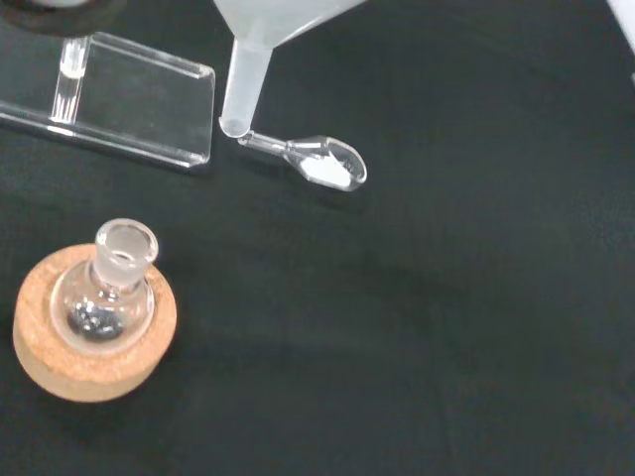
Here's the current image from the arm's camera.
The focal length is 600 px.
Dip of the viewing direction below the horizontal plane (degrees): 48
